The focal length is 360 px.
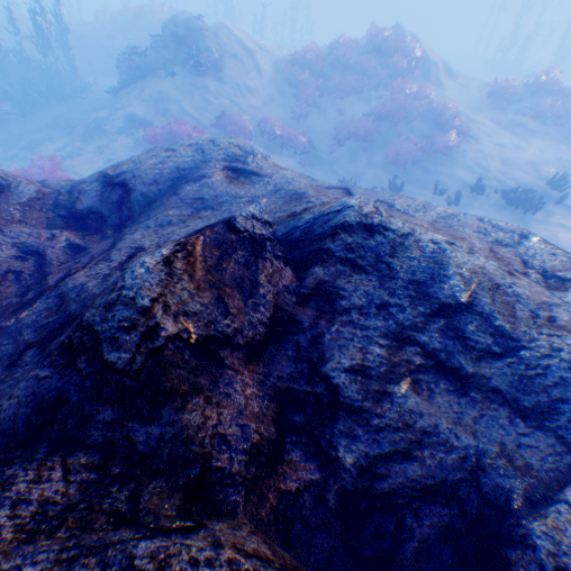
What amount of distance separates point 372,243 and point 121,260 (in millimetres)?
2711

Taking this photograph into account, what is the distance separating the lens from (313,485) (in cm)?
292

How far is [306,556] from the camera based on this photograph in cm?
296

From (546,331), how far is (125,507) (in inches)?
158

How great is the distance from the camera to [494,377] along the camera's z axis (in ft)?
11.7

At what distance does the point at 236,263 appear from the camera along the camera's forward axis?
9.85 feet

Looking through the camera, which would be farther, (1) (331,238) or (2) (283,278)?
(1) (331,238)

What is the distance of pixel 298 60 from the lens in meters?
17.3

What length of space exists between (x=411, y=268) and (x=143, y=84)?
57.1ft

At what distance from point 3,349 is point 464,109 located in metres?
20.2

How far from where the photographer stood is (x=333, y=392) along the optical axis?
330cm

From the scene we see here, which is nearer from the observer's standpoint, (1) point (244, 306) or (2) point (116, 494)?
(2) point (116, 494)

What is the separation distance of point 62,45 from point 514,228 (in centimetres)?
2480

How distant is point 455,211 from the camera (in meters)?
6.33

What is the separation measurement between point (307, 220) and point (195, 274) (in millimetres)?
1569

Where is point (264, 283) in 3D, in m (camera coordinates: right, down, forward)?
(-0.19, -0.03, 3.22)

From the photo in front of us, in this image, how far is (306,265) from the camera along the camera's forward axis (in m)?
3.66

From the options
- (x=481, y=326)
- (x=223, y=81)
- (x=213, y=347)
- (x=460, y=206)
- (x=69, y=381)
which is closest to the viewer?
(x=69, y=381)

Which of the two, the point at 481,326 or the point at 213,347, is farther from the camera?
the point at 481,326

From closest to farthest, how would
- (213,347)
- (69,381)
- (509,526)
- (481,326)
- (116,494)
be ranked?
1. (116,494)
2. (69,381)
3. (213,347)
4. (509,526)
5. (481,326)

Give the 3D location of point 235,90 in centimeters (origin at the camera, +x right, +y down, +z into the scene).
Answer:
(-237, -922, 1613)

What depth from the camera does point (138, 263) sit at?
248cm

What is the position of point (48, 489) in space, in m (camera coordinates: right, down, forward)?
(-1.33, 1.14, 2.04)
